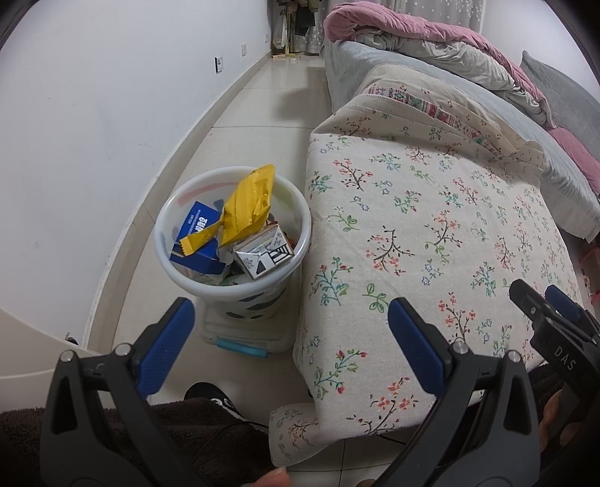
<question>Sliding a ruler held flat across the picture from its bottom edge upward, which of the blue latch at pixel (242,348) or the yellow wrapper at pixel (248,206) does the ruler reach first?</question>
<answer>The blue latch</answer>
<question>Sorting the image centre and the floral cloth at pixel (431,232) by x descending, which comes first, the object or the centre?</question>
<answer>The object</answer>
